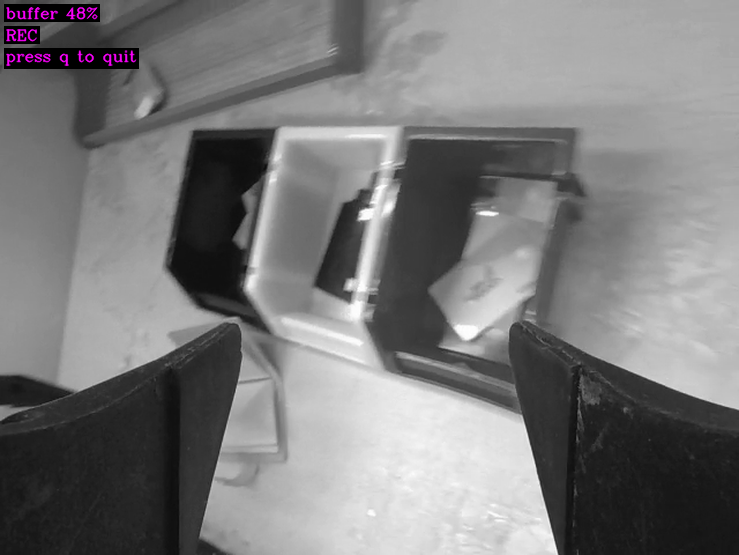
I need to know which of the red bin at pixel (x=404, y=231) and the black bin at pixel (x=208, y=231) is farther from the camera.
The black bin

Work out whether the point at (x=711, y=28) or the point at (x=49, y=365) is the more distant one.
The point at (x=49, y=365)

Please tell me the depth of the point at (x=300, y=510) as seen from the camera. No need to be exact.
About 43 cm

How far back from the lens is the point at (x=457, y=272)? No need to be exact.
About 36 cm

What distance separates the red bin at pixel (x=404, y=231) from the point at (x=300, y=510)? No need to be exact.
About 29 cm

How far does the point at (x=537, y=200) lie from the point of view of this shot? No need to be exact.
About 34 cm

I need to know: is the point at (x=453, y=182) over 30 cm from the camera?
Yes

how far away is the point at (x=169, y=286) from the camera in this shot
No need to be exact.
About 57 cm

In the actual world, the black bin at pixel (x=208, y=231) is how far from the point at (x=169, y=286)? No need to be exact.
About 14 cm

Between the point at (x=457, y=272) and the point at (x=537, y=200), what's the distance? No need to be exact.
About 8 cm

